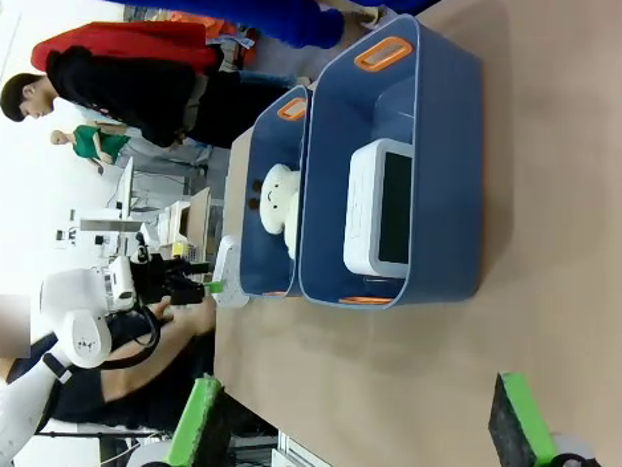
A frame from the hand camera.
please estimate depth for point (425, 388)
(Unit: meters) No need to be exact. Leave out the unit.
0.47
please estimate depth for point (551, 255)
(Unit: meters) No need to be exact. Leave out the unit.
0.36
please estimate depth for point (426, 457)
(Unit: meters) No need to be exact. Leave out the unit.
0.45
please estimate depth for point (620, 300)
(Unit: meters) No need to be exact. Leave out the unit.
0.30
